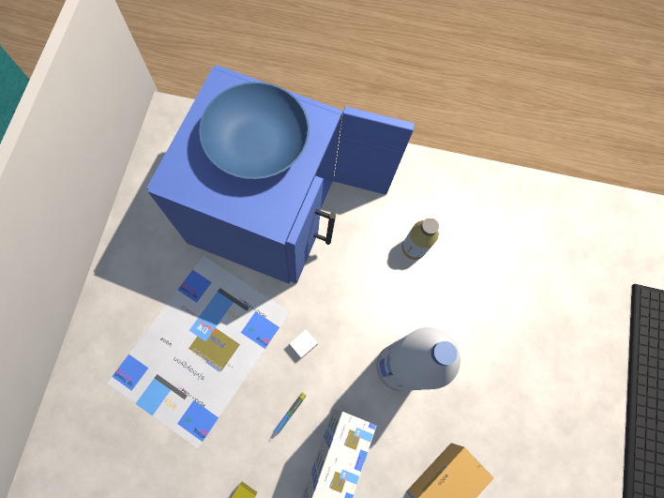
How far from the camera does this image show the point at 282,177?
733 millimetres

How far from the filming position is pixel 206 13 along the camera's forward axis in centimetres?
195.2

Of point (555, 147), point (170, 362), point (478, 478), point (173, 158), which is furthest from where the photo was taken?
point (555, 147)

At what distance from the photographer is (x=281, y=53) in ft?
6.28

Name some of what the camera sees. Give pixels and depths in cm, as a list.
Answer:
- box [449,486]: 78.4 cm
- bottle [419,361]: 65.4 cm
- block [303,343]: 89.0 cm
- keyboard [659,411]: 90.2 cm

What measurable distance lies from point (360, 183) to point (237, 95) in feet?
1.12

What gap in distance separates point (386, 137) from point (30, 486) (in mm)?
864

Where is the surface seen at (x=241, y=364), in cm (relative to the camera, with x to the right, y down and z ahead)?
(-17.2, 21.8, 89.6)

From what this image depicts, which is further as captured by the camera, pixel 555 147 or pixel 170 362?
pixel 555 147

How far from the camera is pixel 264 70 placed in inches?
74.28

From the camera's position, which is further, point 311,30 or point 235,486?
point 311,30

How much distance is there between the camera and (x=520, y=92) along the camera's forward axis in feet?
6.31

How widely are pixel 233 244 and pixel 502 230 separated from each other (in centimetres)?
55.9

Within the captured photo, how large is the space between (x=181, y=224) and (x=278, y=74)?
1.24 metres

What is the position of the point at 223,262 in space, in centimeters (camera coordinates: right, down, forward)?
(-21.8, 2.6, 95.3)

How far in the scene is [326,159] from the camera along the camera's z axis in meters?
0.93

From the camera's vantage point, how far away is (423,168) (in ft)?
3.42

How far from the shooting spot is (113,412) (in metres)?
0.86
